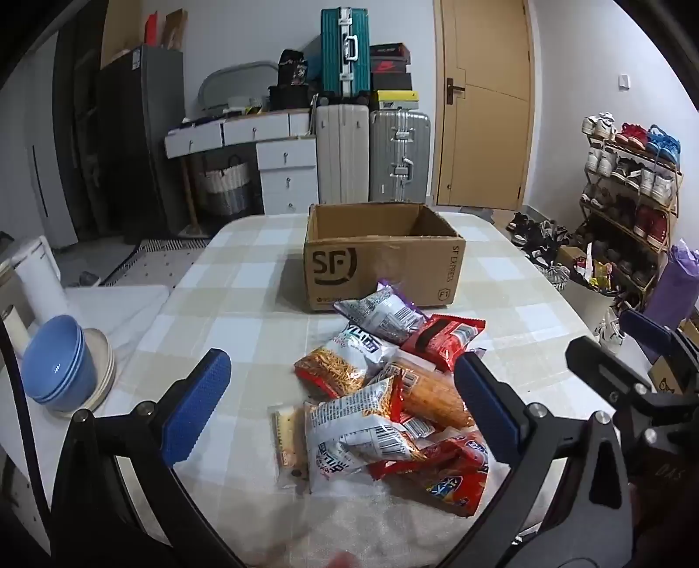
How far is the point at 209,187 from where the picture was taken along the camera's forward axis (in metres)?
1.749

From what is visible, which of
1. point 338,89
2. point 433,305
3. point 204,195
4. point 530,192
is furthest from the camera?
point 530,192

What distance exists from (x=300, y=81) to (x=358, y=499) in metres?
2.124

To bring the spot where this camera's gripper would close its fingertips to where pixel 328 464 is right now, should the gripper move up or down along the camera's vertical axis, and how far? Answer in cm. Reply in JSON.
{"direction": "down", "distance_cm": 11.5}

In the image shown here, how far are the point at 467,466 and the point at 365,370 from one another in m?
0.149

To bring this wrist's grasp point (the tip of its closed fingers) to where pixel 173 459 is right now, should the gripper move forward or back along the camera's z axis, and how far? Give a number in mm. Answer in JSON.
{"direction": "back", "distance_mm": 77}

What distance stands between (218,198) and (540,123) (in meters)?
3.332

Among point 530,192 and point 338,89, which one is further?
point 530,192

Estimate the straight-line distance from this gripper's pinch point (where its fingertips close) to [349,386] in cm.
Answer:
15.3

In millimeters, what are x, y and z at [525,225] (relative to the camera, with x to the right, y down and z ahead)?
(1643, -447, 1993)

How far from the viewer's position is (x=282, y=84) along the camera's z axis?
1.516 m

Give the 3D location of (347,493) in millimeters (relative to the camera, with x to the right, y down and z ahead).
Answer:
(4, 204, 188)

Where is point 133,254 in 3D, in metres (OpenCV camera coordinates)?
(-1.763, -0.170, 1.749)

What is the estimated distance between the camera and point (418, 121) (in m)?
1.557

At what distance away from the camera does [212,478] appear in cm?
18.9

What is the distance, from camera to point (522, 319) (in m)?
0.373

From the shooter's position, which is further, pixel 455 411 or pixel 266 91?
pixel 266 91

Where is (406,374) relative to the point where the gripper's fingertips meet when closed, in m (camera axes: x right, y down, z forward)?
(0.059, 0.058, 0.104)

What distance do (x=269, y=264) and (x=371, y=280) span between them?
25.3 centimetres

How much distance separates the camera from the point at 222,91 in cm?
160.3

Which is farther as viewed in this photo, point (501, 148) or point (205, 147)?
point (501, 148)

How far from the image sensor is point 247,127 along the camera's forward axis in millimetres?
1551

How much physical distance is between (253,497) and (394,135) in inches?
74.68

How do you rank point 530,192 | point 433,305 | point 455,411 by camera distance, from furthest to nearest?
point 530,192, point 433,305, point 455,411

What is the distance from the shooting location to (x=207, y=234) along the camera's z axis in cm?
196.9

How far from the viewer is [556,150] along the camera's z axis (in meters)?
1.883

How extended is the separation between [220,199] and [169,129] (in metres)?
0.768
